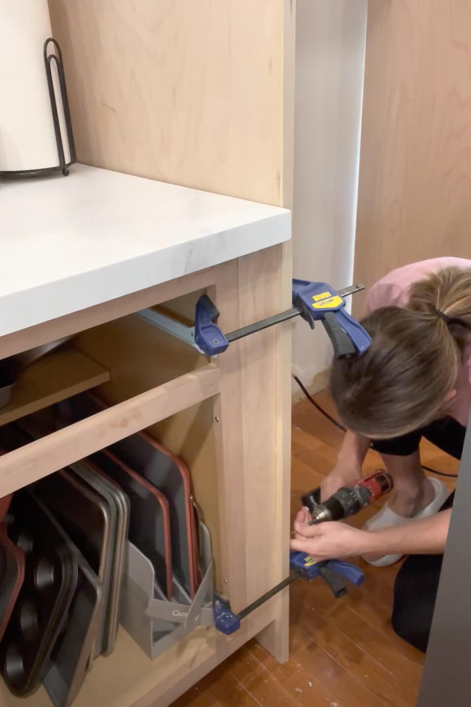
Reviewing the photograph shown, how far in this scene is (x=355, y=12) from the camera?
1.33 meters

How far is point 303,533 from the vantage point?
886 mm

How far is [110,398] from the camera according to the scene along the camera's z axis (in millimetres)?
977

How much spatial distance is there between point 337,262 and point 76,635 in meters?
1.15

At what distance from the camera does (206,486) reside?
837 millimetres

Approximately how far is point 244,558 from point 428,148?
104 centimetres

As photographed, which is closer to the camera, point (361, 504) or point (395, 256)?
point (361, 504)

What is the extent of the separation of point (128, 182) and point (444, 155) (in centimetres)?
87

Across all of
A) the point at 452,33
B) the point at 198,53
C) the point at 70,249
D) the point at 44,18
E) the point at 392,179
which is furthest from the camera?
the point at 392,179

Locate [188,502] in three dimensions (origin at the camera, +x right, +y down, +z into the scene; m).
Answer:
(-0.07, 0.23, 0.85)

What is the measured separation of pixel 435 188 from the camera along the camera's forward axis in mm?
1365

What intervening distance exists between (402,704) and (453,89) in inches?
48.8

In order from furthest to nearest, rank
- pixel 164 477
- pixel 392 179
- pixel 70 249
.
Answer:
pixel 392 179 → pixel 164 477 → pixel 70 249

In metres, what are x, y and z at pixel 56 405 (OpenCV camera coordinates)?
(-0.34, 0.10, 1.06)

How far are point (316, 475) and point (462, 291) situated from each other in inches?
30.6

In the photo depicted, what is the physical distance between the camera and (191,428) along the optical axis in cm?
81

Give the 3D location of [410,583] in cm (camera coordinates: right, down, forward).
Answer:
(34, 45, 109)

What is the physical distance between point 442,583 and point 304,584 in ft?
1.99

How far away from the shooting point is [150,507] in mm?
888

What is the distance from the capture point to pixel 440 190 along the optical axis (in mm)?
1357

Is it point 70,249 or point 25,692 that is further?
point 25,692

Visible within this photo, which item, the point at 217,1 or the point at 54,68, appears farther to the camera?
the point at 54,68

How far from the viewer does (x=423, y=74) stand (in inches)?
50.6
